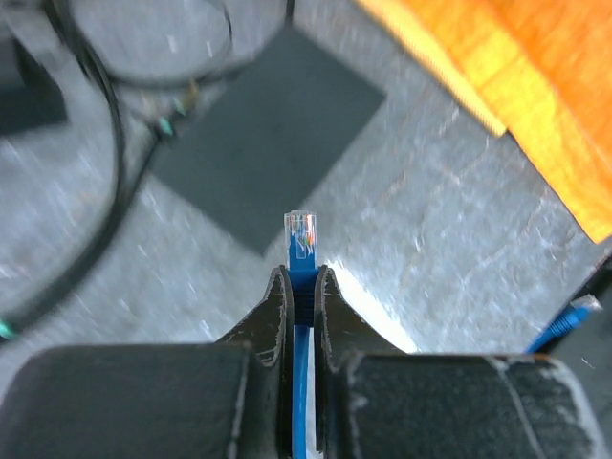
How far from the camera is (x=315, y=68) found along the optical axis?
0.28 meters

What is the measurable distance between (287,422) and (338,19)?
1.114 feet

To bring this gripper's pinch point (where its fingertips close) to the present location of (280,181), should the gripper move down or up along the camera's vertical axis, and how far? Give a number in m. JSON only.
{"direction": "up", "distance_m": 0.054}

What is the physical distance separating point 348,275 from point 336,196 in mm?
62

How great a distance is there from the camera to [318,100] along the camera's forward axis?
0.919ft

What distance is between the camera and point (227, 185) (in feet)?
0.85

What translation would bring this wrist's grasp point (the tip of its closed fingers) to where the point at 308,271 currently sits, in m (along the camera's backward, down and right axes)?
(0.013, -0.004, 0.000)

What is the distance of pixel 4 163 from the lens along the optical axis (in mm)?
263

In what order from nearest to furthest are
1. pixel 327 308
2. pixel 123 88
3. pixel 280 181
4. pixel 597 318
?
1. pixel 327 308
2. pixel 280 181
3. pixel 123 88
4. pixel 597 318

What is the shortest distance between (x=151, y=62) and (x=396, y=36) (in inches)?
8.10

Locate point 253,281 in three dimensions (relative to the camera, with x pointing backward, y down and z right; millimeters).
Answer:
(-274, 37, -42)

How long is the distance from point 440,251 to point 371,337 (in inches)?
9.24

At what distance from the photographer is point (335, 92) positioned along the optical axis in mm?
283

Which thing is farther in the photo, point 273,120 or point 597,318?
point 597,318

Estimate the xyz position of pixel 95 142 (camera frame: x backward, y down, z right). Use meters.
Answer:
(-0.275, -0.065, -0.160)

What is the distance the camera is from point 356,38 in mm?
323

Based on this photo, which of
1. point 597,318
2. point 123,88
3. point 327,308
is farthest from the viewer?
point 597,318

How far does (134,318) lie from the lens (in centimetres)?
25.8

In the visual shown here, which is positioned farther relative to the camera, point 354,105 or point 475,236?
point 475,236

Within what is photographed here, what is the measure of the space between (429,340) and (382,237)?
0.284 feet

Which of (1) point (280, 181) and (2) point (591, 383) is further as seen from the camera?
(2) point (591, 383)

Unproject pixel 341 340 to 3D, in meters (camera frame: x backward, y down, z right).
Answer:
(-0.080, 0.023, 0.006)

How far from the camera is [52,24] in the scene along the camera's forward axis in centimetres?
28.1

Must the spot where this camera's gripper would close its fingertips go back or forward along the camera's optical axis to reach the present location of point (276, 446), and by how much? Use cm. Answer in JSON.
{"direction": "back", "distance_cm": 8.5}

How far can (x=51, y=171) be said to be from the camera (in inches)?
10.51

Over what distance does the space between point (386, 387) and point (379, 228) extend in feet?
0.88

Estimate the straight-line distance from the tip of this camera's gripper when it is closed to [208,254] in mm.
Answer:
144
